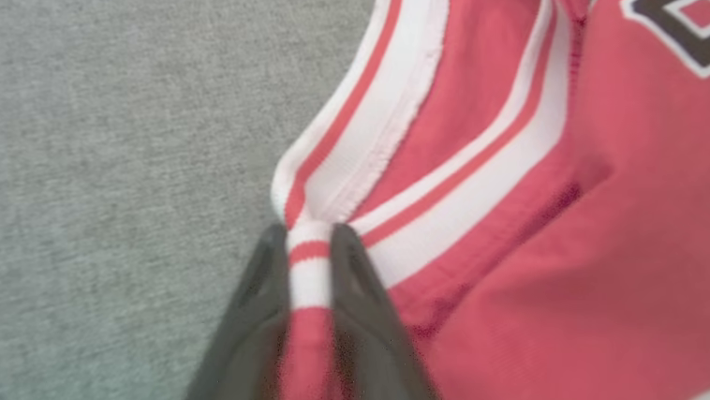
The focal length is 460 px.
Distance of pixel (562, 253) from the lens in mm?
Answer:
89
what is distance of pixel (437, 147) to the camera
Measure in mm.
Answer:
114
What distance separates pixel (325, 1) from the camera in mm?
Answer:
136
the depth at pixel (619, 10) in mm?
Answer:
108
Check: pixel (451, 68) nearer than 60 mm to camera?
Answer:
no
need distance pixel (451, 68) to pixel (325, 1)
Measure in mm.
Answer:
43
